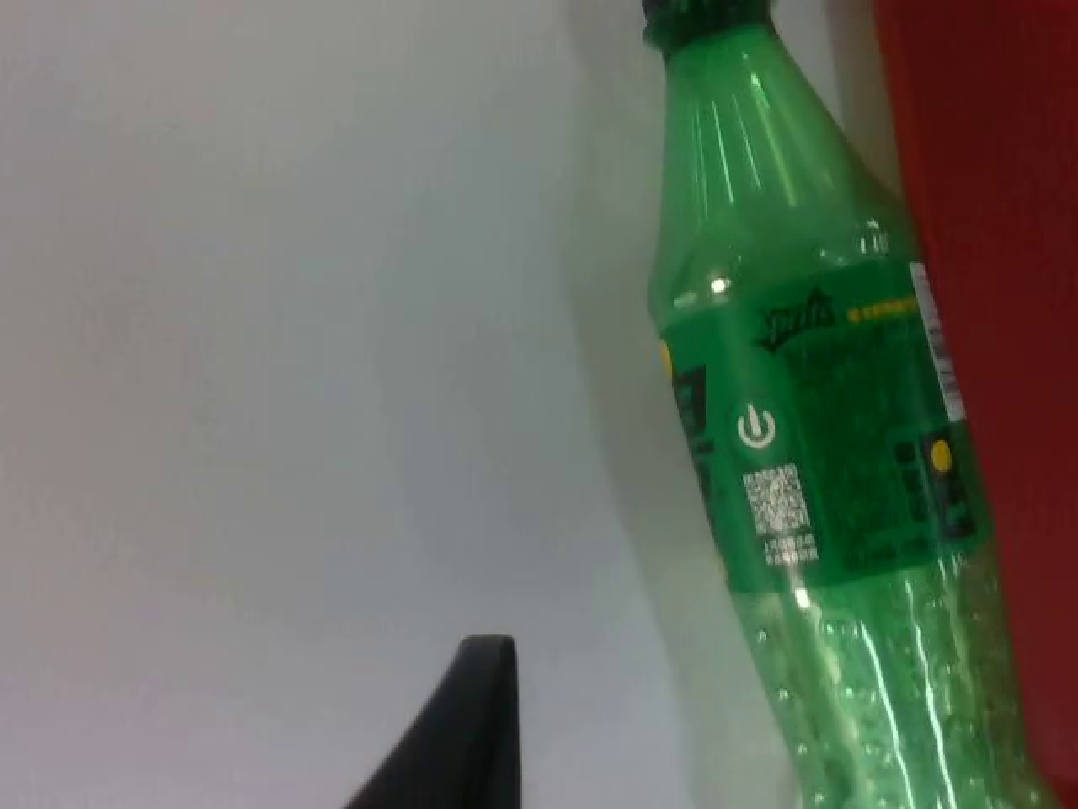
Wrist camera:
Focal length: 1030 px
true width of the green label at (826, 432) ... 56 mm.
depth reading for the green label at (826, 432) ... 205 mm.
